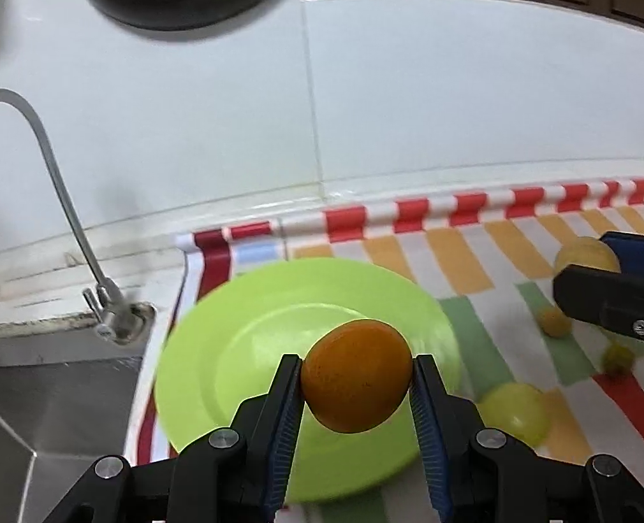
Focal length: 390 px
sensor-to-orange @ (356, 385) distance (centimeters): 10
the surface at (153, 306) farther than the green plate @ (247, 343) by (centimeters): 6
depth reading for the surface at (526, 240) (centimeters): 38
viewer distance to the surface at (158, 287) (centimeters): 39
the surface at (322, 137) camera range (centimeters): 37
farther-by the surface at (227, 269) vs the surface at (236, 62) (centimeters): 8
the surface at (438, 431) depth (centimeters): 8
